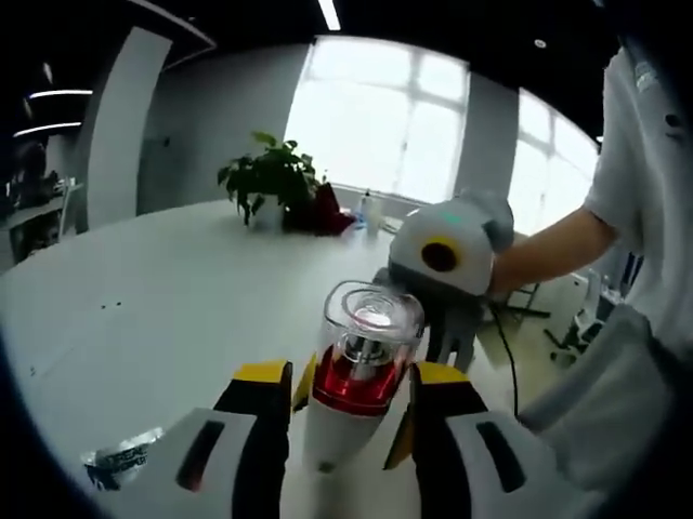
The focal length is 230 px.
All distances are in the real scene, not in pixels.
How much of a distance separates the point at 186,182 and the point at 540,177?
4299 millimetres

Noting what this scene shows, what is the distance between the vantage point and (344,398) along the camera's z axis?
81mm

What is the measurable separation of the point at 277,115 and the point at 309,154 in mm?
581

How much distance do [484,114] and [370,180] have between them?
1.517 metres

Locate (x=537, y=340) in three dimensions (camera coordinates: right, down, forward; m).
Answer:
(2.033, 0.878, 1.780)

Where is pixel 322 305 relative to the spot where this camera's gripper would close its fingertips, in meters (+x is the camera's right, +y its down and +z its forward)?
(-0.049, 0.029, 0.268)

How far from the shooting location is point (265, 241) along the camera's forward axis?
65.5 cm

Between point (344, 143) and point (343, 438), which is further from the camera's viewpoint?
point (344, 143)

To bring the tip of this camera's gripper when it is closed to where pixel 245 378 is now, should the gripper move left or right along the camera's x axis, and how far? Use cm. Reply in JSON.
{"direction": "left", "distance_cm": 4.4}

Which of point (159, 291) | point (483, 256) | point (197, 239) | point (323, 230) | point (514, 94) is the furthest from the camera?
point (514, 94)

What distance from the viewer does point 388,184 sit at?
2189mm

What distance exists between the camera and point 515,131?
1802 mm

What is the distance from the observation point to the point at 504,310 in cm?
235.0

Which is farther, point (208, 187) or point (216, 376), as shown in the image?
point (208, 187)

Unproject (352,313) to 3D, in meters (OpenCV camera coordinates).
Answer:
(0.000, 0.020, 0.085)

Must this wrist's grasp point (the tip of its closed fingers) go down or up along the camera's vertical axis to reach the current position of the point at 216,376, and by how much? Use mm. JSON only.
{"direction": "down", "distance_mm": 78}

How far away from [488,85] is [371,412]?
2.980 meters

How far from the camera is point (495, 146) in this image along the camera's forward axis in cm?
190.1

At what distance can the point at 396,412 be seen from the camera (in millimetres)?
205

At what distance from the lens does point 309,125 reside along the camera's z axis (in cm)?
203.3

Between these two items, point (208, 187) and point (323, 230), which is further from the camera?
point (208, 187)

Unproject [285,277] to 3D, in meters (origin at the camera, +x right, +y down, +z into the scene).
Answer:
(-0.138, 0.037, 0.464)

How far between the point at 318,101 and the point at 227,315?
2381mm

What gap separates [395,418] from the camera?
0.644 ft

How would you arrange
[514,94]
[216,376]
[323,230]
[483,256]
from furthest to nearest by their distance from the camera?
[514,94]
[323,230]
[216,376]
[483,256]

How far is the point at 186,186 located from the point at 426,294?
119.25 inches

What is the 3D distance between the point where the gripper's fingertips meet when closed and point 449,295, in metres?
0.084
